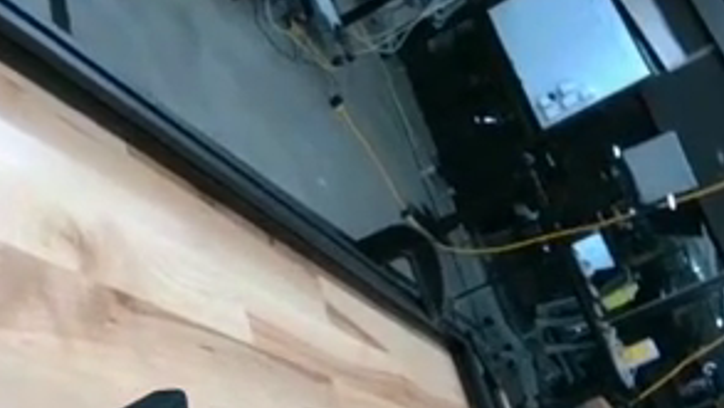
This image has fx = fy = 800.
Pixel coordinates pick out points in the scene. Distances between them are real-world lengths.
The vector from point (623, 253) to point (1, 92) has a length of 3.102 m.
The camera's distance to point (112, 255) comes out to 0.349 m.
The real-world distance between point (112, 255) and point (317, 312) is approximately 0.218 m.
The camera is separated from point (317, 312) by 0.546 m.
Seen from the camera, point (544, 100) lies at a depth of 3.328 m.
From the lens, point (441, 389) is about 0.738 m away.
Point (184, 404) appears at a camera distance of 0.104 m.
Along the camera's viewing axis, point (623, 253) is 3.181 m out.
